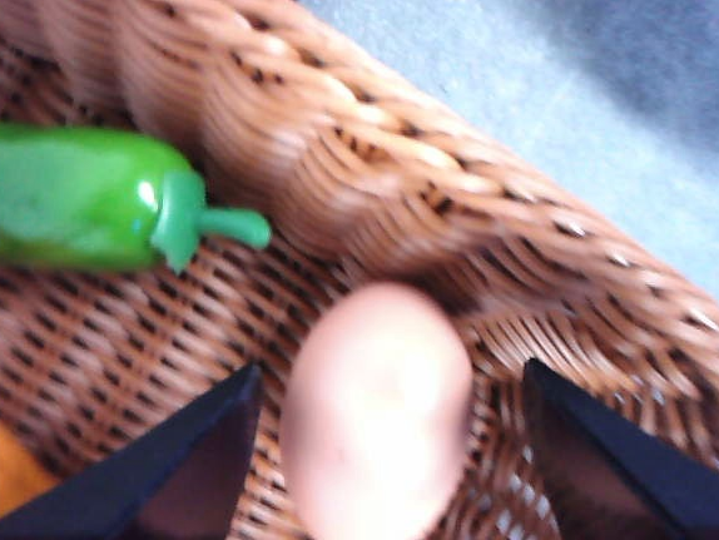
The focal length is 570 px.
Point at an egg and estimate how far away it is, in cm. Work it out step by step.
Pixel: (376, 412)
Edges: (282, 412), (466, 412)
Span in the image = 466 - 282 = 184 px
Actual span ≈ 4.1 cm
Depth = focal length · actual span / span in the image = 570 · 4.1 / 184 = 12.7 cm
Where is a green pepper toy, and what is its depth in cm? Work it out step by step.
Pixel: (89, 197)
Edges: (123, 271), (129, 132)
Span in the image = √((129 - 123)² + (271 - 132)²) = 139 px
Actual span ≈ 2.9 cm
Depth = focal length · actual span / span in the image = 570 · 2.9 / 139 = 11.9 cm
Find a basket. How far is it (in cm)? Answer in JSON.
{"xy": [361, 166], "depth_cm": 11.1}
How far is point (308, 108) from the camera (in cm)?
10.6
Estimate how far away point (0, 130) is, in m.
0.12
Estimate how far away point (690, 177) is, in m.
0.18
